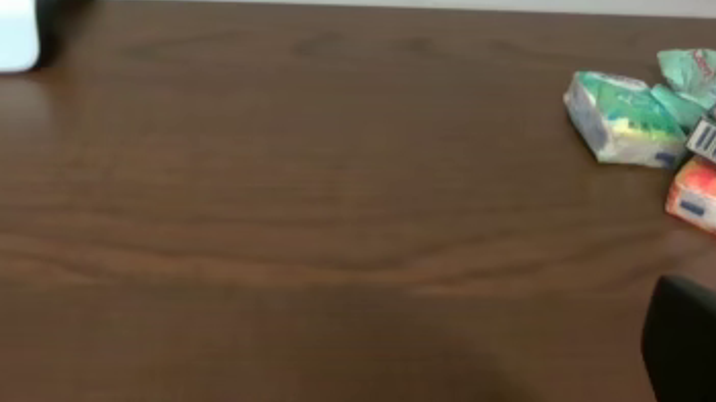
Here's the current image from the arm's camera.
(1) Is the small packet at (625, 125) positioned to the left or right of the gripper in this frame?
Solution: Right.
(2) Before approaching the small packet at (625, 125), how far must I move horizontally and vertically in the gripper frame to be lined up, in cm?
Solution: Right: 20.1 cm, down: 10.9 cm.
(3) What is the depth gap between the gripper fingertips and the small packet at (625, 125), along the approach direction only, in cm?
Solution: Approx. 29.5 cm.
